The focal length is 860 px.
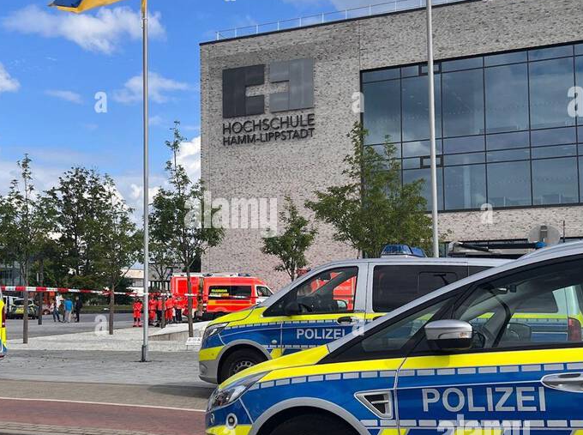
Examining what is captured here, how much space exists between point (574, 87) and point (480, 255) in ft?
92.4

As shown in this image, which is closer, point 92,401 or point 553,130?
point 92,401

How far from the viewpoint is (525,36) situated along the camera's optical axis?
38989mm

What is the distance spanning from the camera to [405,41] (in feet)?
138

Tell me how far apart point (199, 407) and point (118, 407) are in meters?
1.11

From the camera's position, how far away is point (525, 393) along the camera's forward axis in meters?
4.55

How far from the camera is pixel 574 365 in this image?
14.8ft

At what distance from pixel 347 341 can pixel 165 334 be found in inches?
906

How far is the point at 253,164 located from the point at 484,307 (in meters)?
40.4

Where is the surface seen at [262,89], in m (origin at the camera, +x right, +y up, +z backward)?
(-1.53, 6.69, -45.40)

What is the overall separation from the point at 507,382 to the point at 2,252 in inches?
1123

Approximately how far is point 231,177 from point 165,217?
12.6 metres

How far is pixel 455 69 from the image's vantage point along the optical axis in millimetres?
40438

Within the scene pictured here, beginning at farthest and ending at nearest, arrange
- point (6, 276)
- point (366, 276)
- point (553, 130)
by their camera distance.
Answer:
point (6, 276) > point (553, 130) > point (366, 276)

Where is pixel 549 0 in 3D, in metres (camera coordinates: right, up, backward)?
(11.18, 9.39, -38.65)

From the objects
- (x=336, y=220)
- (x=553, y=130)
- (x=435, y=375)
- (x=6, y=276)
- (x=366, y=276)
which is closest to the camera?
(x=435, y=375)

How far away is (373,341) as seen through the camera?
5039mm

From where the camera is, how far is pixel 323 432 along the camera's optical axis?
4.93 m

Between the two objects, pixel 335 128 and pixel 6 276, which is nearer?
pixel 335 128

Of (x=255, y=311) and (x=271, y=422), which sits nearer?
(x=271, y=422)

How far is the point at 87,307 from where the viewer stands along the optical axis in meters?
62.5

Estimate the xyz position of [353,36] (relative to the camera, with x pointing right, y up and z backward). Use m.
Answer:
(3.04, 8.93, -43.26)

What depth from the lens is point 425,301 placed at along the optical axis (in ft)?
16.7
